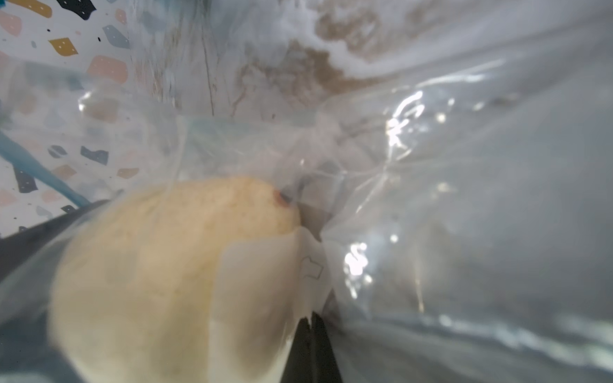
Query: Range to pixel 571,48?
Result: Close to 0.035 metres.
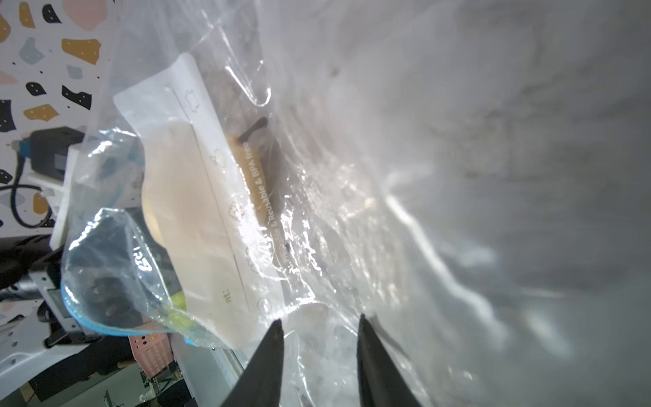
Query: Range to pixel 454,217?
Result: Close to 0.087 metres.
